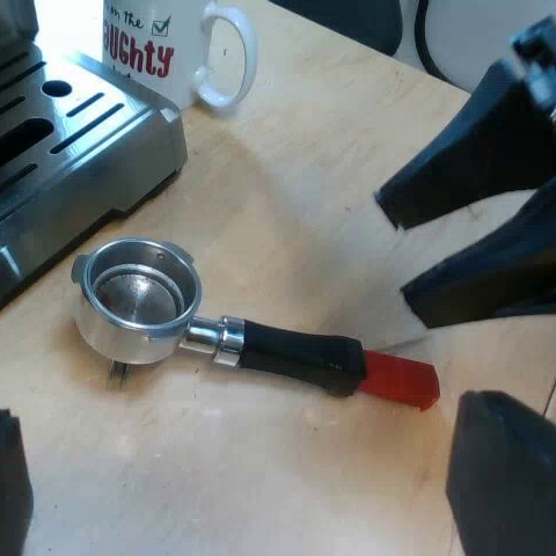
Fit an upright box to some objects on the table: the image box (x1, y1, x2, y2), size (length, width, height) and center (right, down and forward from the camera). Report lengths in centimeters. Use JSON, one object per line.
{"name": "metal portafilter", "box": [72, 237, 438, 409], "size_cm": [19.9, 5.8, 6.8], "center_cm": [-0.7, 2.9, 37.6]}

